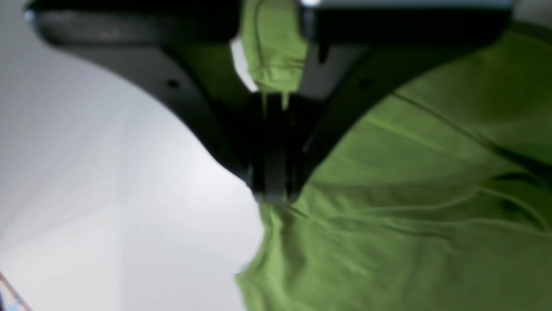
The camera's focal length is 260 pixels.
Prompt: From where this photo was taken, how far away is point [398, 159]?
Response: Roughly 17.3 centimeters from the viewpoint.

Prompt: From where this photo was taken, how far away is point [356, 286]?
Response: Roughly 21.0 centimeters from the viewpoint.

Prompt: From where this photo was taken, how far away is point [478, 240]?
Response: Roughly 16.6 centimeters from the viewpoint.

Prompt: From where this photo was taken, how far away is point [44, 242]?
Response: Roughly 47.2 centimeters from the viewpoint.

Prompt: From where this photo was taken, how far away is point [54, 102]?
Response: Roughly 35.5 centimeters from the viewpoint.

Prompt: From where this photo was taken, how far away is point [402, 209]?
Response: Roughly 18.2 centimeters from the viewpoint.

